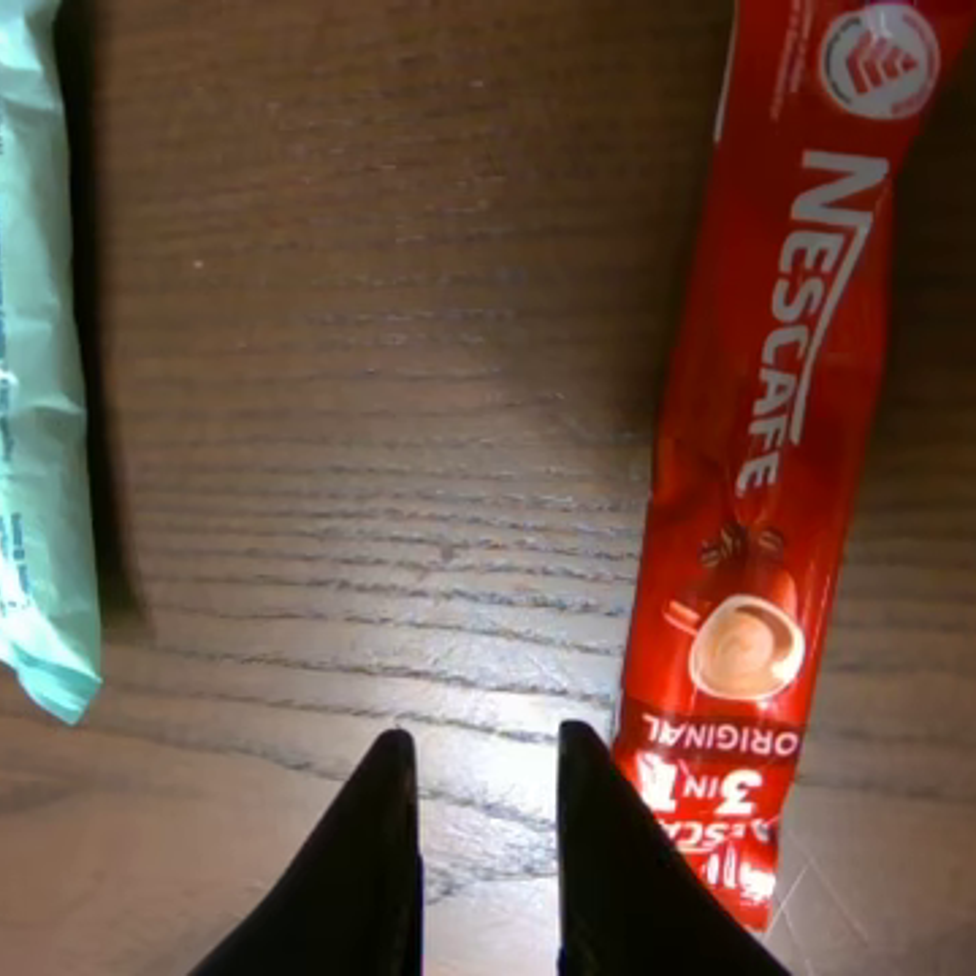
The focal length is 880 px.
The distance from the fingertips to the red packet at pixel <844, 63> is 9.8 centimetres.
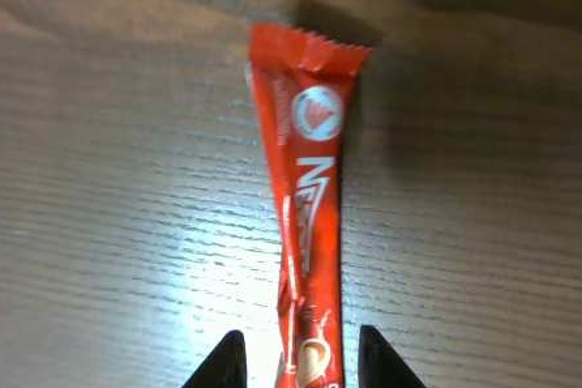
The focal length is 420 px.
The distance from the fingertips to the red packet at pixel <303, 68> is 7.5 centimetres.
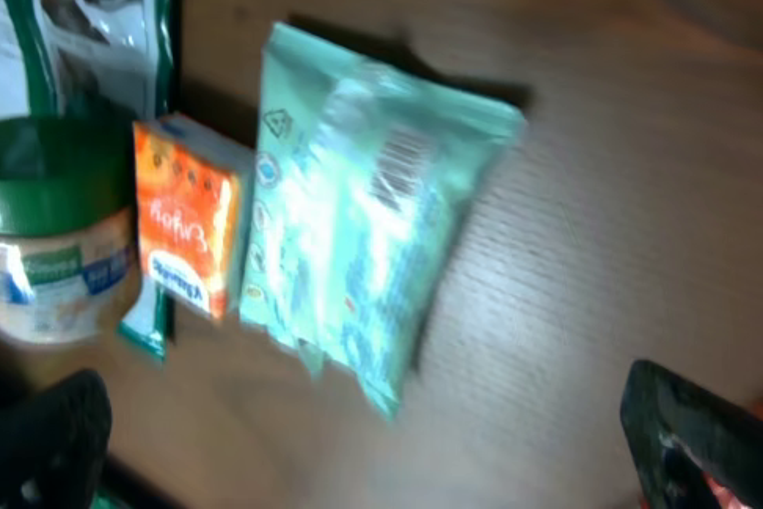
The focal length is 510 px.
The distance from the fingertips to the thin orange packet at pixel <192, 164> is 12.4 centimetres.
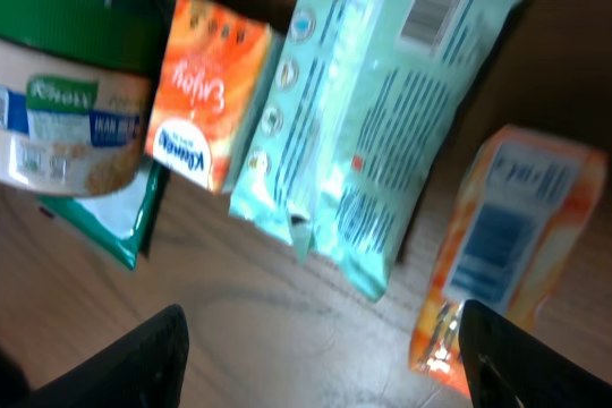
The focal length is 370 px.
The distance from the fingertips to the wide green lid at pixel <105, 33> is 14.4 centimetres.
